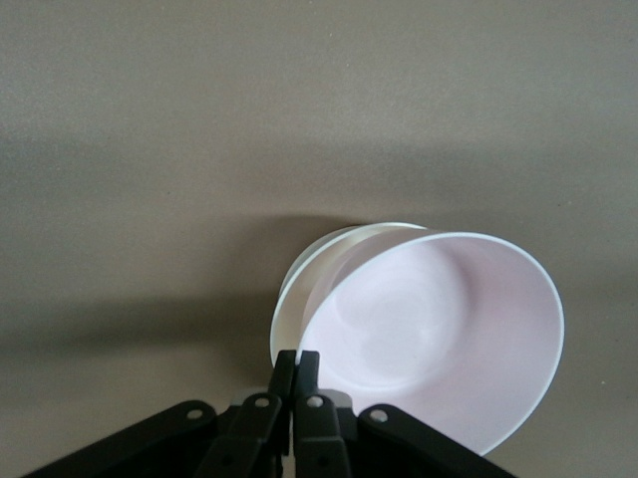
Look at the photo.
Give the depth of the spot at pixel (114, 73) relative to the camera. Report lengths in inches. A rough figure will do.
7
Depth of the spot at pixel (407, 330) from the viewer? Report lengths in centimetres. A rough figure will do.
21
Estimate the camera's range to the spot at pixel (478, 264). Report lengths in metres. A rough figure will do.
0.19
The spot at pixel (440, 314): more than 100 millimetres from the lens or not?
Yes
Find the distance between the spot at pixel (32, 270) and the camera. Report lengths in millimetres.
188
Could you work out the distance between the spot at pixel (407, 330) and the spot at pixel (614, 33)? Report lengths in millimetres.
232
